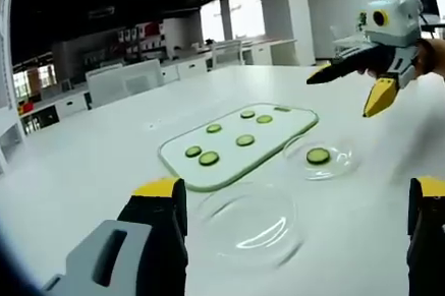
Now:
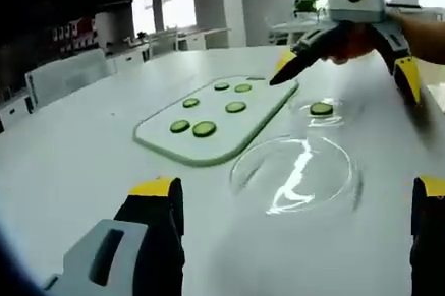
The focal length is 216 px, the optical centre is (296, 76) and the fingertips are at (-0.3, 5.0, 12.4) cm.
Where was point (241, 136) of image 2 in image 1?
[234, 171]
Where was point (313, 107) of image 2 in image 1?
[310, 153]
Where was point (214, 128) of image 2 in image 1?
[216, 159]
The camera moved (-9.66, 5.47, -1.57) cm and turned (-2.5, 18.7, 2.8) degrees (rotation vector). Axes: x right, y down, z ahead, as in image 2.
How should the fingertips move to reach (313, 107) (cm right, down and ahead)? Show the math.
Match in image 1: (310, 153)
Lens distortion: small
Without the rotation = (310, 153) rotated by (2.5, -18.7, -2.8) degrees = (242, 146)
Disparity in x = 242 − 313 = -71 px
Pixels from centre = 242 − 296 = -54 px
Depth = (focal length × move right − pixels from centre × move ahead) ÷ disparity = (216 × (-9.66) − (-54) × (-1.57)) ÷ (-71) = (-2086.56 − 84.78) ÷ (-71) = -2171.34 ÷ (-71) = 30.6 cm
Right of the camera = (x − centre x) × depth ÷ focal length = (313 − 296) × 30.6 ÷ 216 = 2.4 cm
Down from the camera = (y − centre y) × depth ÷ focal length = (107 − 76) × 30.6 ÷ 216 = 4.4 cm
Offset = (right, down, depth) − fingertips = (2.4, 4.4, 30.6) − (-0.3, 5.0, 12.4) = (2.7, -0.6, 18.2) cm
Would closing now pinch that exact spot? no
